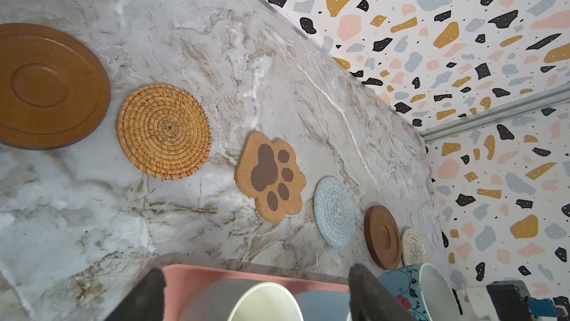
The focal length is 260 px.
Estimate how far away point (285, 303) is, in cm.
21.4
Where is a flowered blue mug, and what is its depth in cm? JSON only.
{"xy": [417, 284], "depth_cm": 30.8}
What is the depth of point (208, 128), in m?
0.327
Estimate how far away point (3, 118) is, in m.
0.207
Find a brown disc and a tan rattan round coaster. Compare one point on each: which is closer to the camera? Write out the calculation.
Brown disc: at (27, 80), depth ≈ 22.5 cm
Tan rattan round coaster: at (164, 134), depth ≈ 29.0 cm
Depths: 22.5 < 29.0
Closer: brown disc
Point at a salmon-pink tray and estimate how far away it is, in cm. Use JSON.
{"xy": [187, 279], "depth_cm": 25.9}
